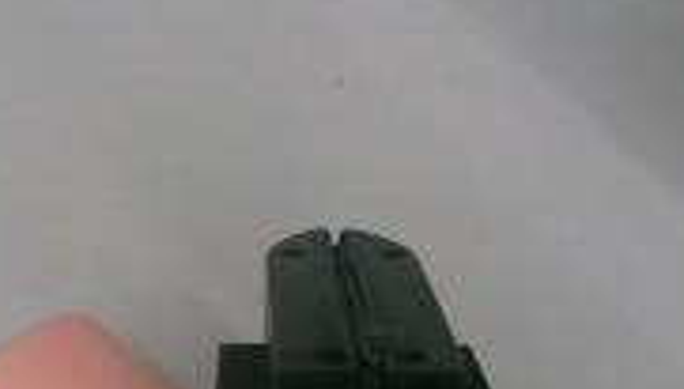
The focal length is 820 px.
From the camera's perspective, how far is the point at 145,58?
5.87 inches

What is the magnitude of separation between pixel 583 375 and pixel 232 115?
0.072 meters

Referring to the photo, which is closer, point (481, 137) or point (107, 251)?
point (107, 251)

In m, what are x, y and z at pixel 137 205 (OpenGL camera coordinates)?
(-0.033, -0.002, -0.131)

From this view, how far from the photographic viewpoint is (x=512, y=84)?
0.160m

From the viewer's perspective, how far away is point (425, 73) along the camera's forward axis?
158mm

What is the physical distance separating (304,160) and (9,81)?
5.4 cm

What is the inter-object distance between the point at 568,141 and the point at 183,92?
7.0 cm

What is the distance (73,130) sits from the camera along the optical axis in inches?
5.41

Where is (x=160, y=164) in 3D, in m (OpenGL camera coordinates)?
(-0.031, 0.005, -0.137)

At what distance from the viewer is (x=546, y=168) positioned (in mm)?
150

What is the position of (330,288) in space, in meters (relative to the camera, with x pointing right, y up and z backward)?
(-0.001, -0.010, -0.083)

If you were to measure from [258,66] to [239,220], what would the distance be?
34mm

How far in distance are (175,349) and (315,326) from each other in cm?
4.9

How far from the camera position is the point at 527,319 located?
0.132m

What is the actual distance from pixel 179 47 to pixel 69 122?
0.026m

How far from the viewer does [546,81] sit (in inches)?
6.37

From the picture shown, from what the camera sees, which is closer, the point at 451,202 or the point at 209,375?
the point at 209,375

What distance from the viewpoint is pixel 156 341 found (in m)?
0.119

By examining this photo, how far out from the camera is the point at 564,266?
0.138 m

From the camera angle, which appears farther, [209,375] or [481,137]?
[481,137]
